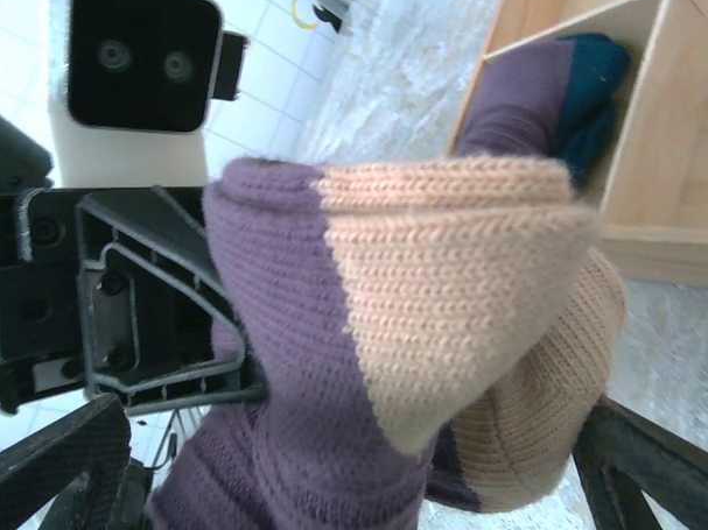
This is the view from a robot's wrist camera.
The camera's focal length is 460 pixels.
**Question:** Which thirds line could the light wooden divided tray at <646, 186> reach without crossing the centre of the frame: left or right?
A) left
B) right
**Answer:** B

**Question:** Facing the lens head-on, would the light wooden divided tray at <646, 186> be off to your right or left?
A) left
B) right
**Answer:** A

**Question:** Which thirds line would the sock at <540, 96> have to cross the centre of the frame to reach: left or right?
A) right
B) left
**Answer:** B

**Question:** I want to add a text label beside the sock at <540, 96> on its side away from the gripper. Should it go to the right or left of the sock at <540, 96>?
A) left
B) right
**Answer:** B

